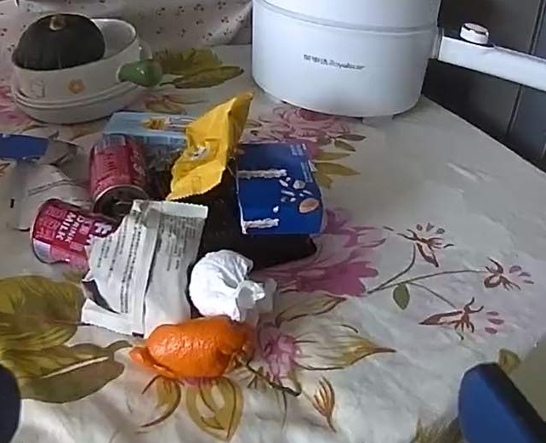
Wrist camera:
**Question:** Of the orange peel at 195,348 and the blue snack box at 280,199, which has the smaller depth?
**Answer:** the orange peel

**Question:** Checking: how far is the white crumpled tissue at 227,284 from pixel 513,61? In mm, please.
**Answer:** 451 mm

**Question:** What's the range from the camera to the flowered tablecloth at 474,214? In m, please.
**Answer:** 0.468 m

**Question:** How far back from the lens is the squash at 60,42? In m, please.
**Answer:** 0.504 m

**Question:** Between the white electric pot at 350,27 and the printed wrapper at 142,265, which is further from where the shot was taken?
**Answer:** the white electric pot

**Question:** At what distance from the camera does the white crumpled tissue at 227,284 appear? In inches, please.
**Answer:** 12.8 in

